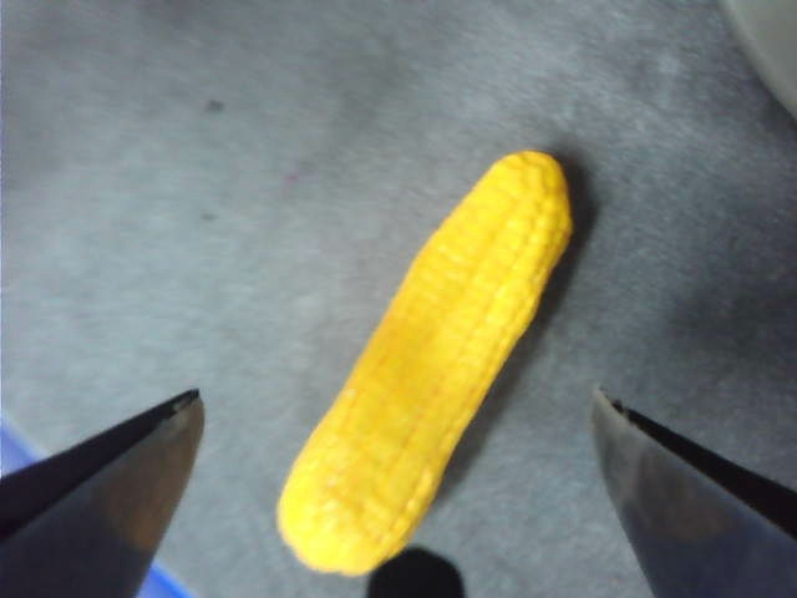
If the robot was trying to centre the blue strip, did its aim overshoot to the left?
no
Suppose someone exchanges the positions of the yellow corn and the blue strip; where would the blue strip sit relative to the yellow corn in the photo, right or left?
right
